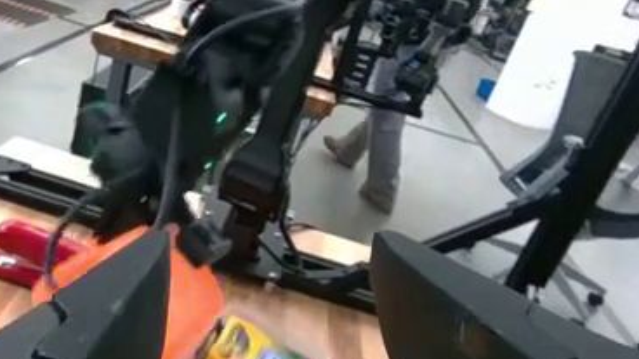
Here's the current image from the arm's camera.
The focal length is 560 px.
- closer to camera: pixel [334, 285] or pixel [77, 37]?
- Pixel [334, 285]
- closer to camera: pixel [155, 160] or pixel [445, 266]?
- Pixel [445, 266]
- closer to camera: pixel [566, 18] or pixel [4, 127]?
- Pixel [4, 127]
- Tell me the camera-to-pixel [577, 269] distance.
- 10.8 feet
